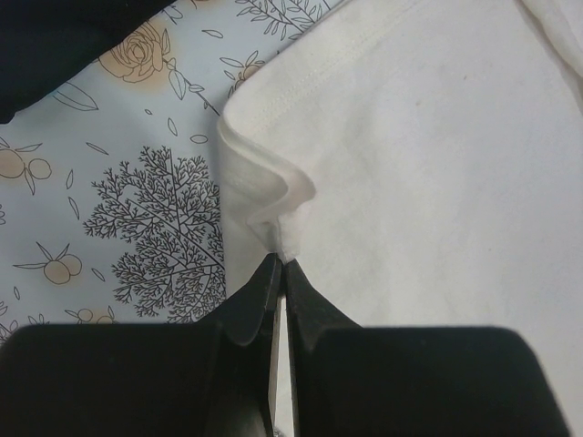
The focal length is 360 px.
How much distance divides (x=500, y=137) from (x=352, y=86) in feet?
0.317

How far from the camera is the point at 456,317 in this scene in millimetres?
219

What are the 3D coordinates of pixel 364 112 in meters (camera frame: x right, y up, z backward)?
(0.040, 0.054, -0.177)

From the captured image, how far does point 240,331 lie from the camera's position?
0.072 metres

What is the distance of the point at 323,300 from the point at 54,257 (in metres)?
0.121

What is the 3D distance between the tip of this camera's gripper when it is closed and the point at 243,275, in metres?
0.030

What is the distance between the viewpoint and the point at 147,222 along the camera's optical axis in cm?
15.8

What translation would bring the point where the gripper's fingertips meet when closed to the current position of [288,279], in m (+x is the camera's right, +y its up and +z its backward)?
(0.003, 0.000, 0.036)

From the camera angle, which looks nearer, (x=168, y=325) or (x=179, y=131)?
(x=168, y=325)

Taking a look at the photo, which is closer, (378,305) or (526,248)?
(378,305)

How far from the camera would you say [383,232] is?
19.2 centimetres

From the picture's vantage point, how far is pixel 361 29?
6.66 inches

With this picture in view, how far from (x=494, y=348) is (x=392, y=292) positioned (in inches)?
6.94

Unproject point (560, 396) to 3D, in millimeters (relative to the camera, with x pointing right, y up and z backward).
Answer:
(204, -129, -261)

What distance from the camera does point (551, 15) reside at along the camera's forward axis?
197mm

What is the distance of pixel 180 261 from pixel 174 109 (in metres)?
0.068

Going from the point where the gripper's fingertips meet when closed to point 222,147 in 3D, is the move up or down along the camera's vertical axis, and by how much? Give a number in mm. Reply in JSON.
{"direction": "up", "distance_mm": 51}

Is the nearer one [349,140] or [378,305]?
[349,140]

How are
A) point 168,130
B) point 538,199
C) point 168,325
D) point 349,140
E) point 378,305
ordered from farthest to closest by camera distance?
1. point 538,199
2. point 378,305
3. point 349,140
4. point 168,130
5. point 168,325

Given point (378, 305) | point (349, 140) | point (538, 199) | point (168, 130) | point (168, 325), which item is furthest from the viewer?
point (538, 199)

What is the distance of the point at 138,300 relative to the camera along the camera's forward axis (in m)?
0.163

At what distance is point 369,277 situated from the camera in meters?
0.195

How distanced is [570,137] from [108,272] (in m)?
0.272

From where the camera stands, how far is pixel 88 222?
15.1 centimetres

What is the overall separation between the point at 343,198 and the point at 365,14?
88mm

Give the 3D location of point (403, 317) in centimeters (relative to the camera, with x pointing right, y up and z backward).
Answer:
(6.9, -5.5, -20.7)

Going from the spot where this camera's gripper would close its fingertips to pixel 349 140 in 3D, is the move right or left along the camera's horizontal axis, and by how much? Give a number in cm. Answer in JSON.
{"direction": "right", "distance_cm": 3.4}
